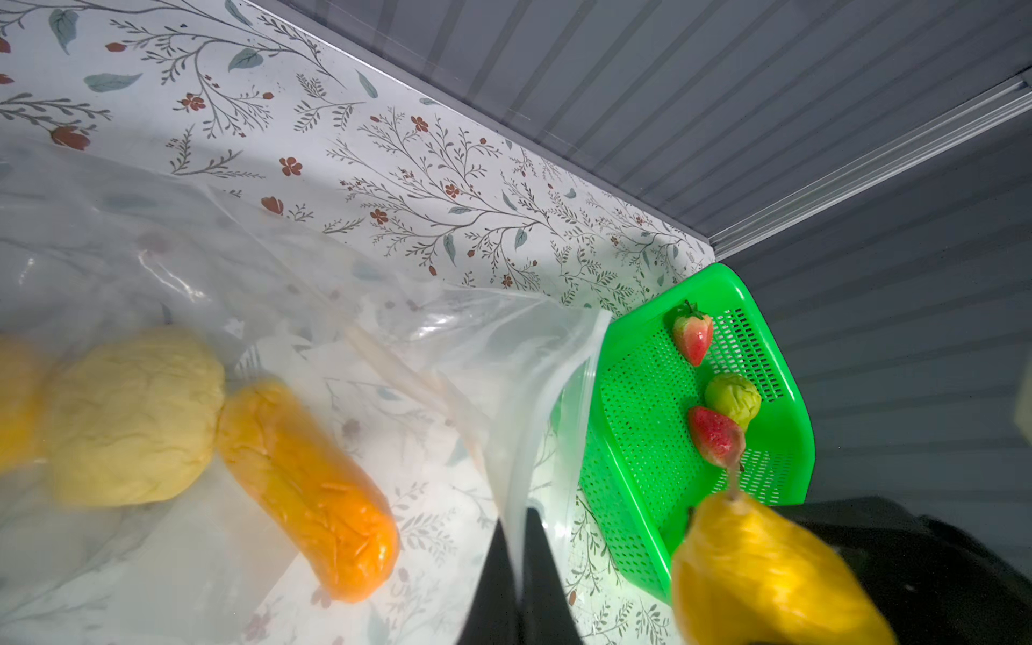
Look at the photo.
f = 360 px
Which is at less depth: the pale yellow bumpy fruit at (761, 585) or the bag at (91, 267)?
The pale yellow bumpy fruit.
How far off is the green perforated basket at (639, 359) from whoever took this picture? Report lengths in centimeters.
It's 47.9 cm away.
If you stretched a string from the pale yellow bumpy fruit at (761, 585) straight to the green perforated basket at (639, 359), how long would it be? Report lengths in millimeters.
approx 397 mm
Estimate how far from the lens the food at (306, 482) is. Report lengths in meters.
0.172 m.
